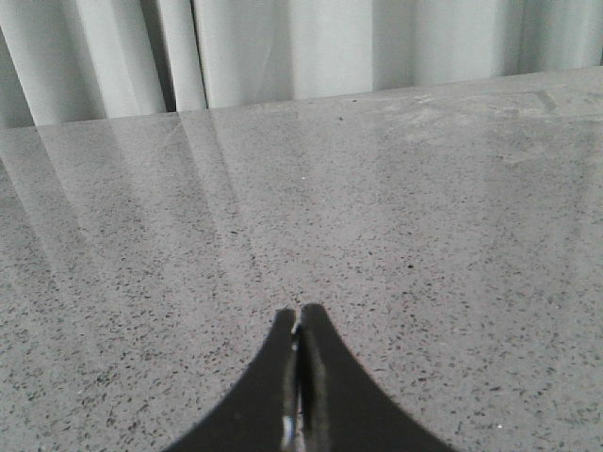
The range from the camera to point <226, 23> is 23.4 inches.
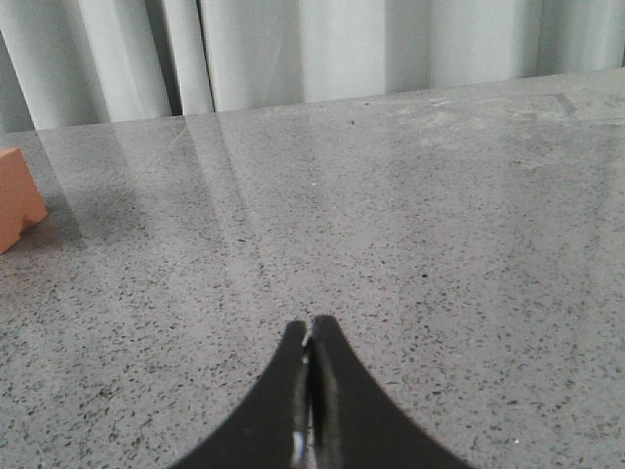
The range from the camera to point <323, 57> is 24.3 inches.
